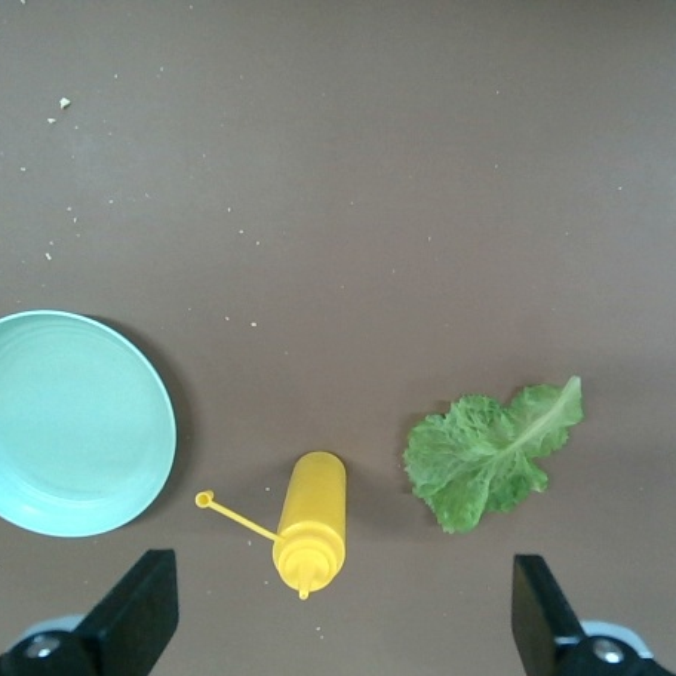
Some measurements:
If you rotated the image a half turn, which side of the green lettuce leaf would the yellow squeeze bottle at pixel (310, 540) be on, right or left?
right
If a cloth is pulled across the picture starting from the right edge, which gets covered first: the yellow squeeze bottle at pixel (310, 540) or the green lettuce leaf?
the green lettuce leaf
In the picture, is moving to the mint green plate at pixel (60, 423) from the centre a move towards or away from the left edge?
towards
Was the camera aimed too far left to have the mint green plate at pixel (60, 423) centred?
no
